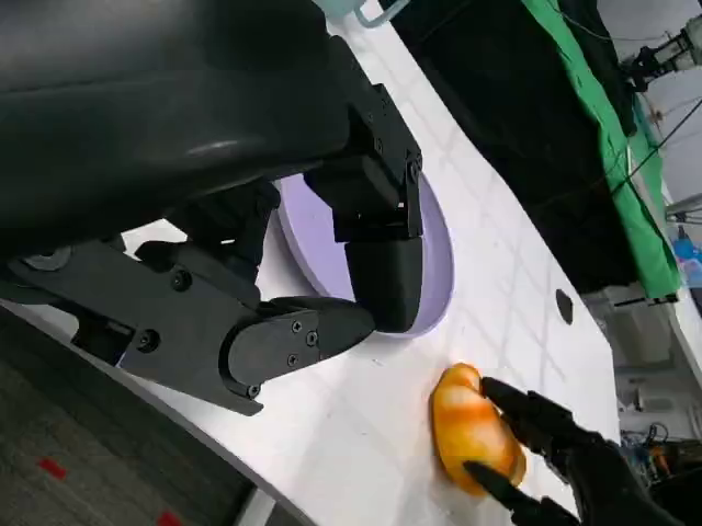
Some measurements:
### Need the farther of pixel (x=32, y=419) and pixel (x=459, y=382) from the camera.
It's pixel (x=32, y=419).

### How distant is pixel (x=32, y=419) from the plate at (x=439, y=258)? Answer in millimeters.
777 mm or so.

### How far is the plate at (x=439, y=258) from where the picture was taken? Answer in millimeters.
420 mm, roughly.

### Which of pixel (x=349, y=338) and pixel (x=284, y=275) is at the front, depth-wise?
Looks like pixel (x=349, y=338).

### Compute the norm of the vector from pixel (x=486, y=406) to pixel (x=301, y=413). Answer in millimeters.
Looks like 162 mm.

